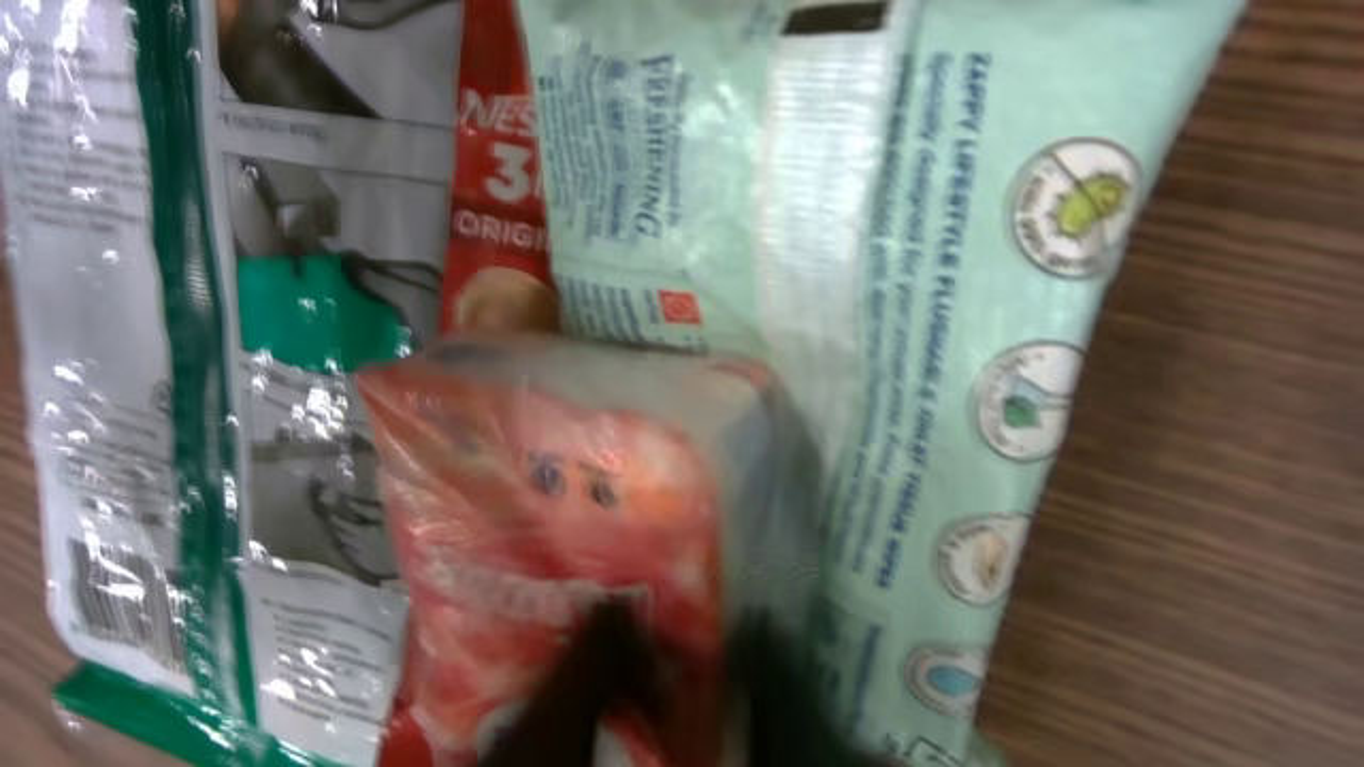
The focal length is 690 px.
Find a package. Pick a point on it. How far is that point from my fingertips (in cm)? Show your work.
Where the fingertips would meet: at (673, 635), depth ≈ 9.5 cm
Package: at (599, 476), depth ≈ 7.2 cm
Forward = object depth - fingertip depth = 7.2 - 9.5 = -2.3 cm
Right of the fingertips ≈ -0.8 cm
Down from the fingertips ≈ -2.5 cm
Straight-line distance = √(forward² + right² + down²) = √((-2.3)² + (-0.8)² + (-2.5)²) = 3.5 cm
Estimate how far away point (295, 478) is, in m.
0.14
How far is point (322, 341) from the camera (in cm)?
13.1
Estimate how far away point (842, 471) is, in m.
0.08
